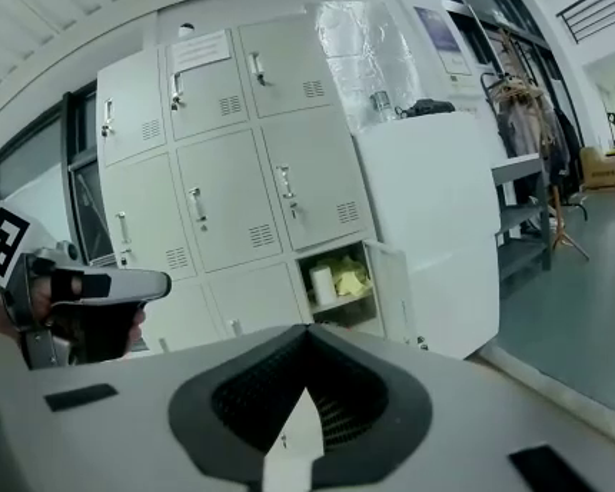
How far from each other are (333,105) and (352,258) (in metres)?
0.628

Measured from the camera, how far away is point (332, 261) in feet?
3.014

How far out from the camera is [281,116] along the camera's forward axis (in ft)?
2.079

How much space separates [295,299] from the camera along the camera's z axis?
72.0 centimetres

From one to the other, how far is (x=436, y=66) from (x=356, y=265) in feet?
5.138

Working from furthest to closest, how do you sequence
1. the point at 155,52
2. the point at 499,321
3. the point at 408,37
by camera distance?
the point at 408,37 > the point at 499,321 > the point at 155,52

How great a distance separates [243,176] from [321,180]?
0.249 metres

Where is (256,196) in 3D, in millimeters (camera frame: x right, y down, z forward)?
(-162, -155, 661)

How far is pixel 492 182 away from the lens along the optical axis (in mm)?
670

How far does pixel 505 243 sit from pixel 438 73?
1.348 meters

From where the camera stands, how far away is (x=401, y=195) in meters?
0.658

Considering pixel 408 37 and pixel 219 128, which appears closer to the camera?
pixel 219 128

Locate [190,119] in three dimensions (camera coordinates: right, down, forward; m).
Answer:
(-0.393, -0.413, 0.597)

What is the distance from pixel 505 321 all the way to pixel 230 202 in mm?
1382

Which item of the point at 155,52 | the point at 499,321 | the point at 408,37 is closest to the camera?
the point at 155,52

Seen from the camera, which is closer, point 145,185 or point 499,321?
point 145,185

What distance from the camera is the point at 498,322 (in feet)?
2.559

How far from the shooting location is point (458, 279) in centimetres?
71.8

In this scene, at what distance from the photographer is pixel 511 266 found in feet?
3.102

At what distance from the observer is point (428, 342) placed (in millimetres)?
741

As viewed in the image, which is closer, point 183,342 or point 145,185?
point 145,185

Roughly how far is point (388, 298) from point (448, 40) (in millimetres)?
2058

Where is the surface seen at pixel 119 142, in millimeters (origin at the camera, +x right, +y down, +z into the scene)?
(-671, -348, 569)
